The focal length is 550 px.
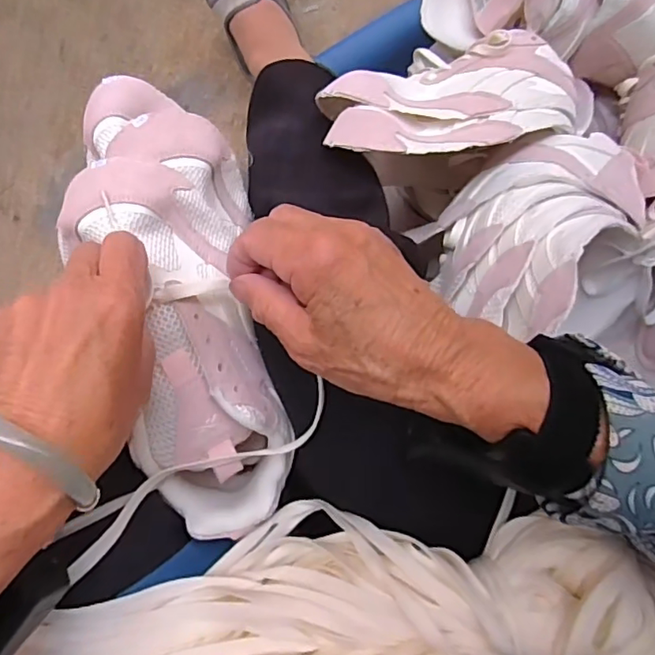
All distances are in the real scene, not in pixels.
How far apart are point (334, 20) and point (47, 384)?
25.22 inches

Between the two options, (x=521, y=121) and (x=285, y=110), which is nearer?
(x=521, y=121)

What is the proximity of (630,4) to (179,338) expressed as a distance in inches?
18.17

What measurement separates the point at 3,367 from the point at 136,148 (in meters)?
0.16

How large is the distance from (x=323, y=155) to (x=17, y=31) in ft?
1.84

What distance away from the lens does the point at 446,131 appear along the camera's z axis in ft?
1.31

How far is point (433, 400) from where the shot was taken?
0.24m

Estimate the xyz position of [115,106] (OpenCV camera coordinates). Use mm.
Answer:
(-141, -147, 331)

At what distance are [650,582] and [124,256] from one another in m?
0.29

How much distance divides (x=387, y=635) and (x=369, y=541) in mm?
42

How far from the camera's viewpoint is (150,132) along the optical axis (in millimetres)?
320

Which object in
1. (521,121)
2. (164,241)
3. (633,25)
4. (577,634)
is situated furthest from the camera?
(633,25)

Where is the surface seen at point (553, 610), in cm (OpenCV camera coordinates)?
(10.6, 13.0, 30.1)

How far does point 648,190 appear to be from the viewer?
484 mm

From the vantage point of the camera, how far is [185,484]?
366 millimetres

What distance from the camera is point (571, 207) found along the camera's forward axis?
0.38 metres

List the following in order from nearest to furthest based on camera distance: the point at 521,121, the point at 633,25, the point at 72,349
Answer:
the point at 72,349 < the point at 521,121 < the point at 633,25

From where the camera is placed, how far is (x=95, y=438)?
23.4 cm

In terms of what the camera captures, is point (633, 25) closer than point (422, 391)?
No

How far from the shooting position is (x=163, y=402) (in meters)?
0.32

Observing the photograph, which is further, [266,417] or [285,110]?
[285,110]

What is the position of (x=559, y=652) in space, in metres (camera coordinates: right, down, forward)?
(0.102, 0.140, 0.283)

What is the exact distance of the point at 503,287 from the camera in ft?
1.25
